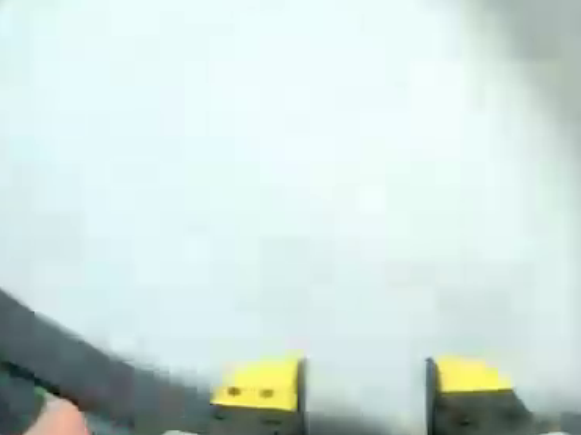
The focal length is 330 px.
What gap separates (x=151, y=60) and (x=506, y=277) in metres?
1.203

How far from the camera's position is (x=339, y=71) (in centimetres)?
72.6

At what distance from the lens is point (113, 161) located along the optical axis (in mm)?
547

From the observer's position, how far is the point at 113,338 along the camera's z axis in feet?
1.736

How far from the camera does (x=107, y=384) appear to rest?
37.3cm

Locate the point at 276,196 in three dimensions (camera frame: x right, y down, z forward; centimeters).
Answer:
(-2.9, -4.2, 66.8)

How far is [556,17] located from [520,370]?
1.318 metres

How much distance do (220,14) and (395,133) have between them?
516 millimetres

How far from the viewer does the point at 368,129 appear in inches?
29.67

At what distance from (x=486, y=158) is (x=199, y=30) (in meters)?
0.902

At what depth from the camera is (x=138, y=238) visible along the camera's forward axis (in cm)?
56.4

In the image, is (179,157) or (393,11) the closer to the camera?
(179,157)

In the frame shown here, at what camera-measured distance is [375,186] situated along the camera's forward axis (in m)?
0.758

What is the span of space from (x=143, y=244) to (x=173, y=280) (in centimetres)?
8.5

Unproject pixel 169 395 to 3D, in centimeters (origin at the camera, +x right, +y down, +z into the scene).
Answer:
(-21.5, 28.6, 46.7)

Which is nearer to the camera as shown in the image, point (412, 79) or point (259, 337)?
point (259, 337)

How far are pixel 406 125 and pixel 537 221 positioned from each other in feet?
2.264

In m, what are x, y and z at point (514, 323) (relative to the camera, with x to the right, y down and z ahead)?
(0.789, 0.399, 0.955)

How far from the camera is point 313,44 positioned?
27.60 inches

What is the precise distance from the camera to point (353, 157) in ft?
2.421

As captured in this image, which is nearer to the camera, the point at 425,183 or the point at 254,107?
the point at 254,107
